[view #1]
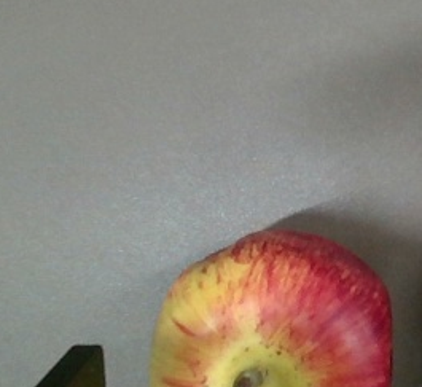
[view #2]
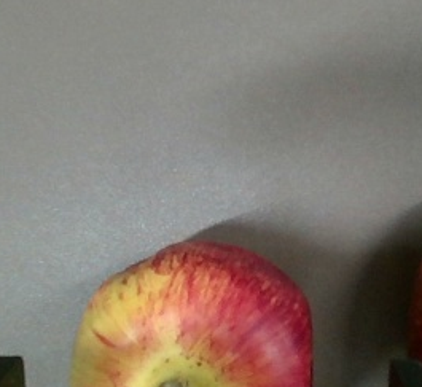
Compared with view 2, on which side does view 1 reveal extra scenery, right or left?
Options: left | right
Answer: left
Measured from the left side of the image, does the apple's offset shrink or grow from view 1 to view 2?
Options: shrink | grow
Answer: shrink
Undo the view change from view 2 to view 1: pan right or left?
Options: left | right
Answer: right
